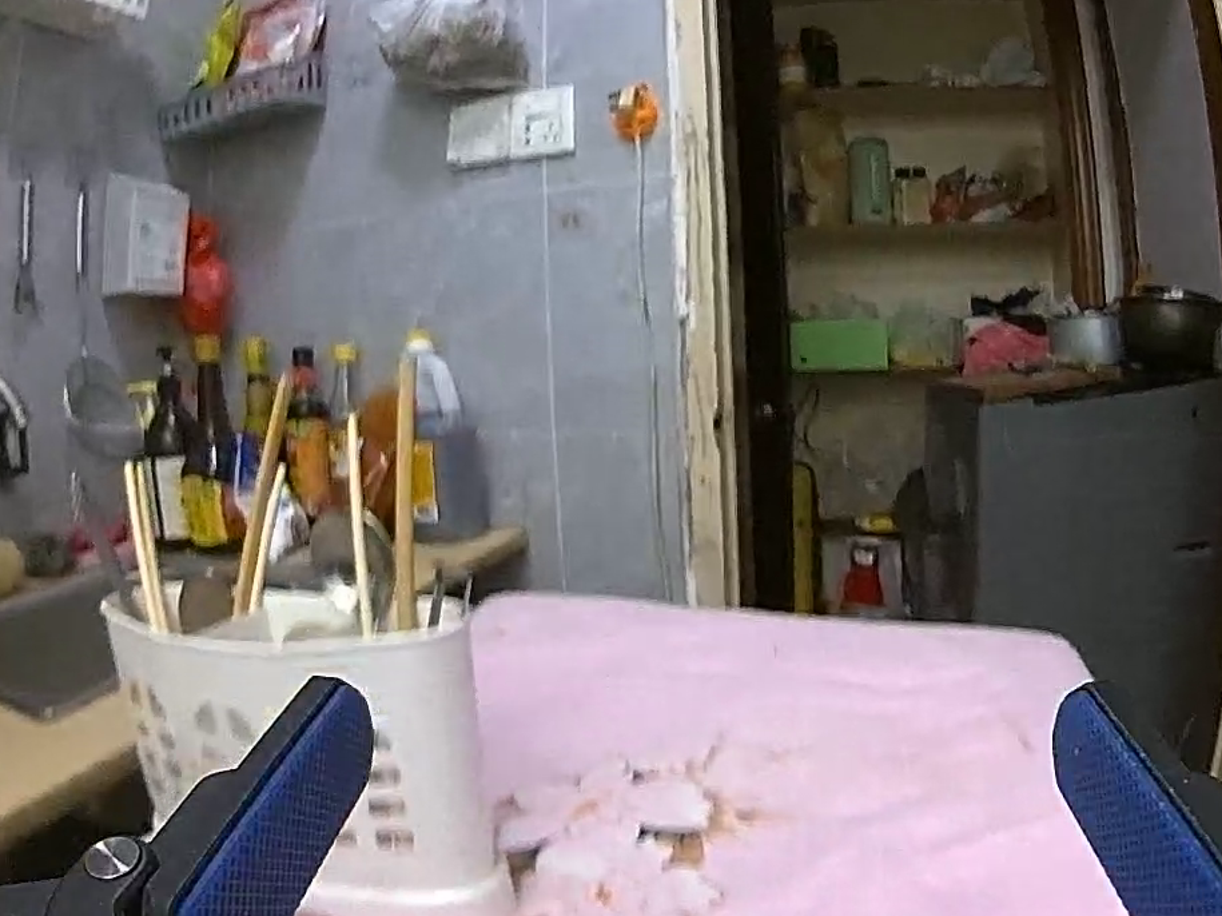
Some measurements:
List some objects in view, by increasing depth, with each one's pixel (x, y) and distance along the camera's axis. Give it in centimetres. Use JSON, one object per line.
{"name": "sauce bottle", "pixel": [214, 518], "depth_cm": 85.3}
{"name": "sauce bottle", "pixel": [168, 431], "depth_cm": 88.7}
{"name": "sauce bottle", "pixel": [261, 383], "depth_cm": 98.8}
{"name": "sauce bottle", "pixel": [307, 422], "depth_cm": 99.7}
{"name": "green box", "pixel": [816, 345], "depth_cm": 206.7}

